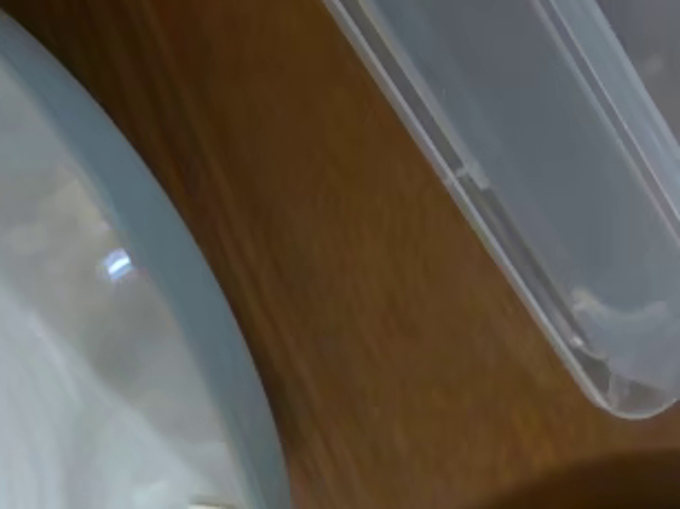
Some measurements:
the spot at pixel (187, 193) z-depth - 23.2 cm
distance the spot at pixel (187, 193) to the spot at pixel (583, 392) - 16.6 cm
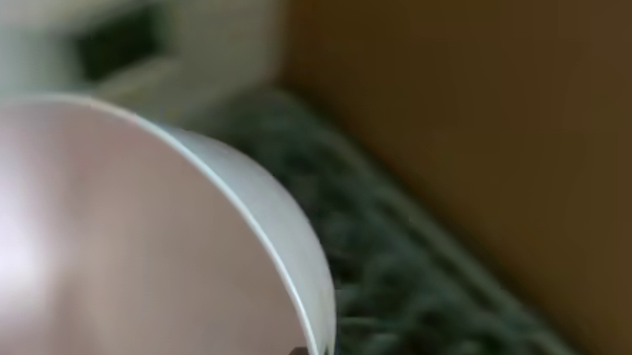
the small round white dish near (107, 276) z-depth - 12.4 cm
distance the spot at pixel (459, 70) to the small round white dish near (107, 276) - 31.9 cm
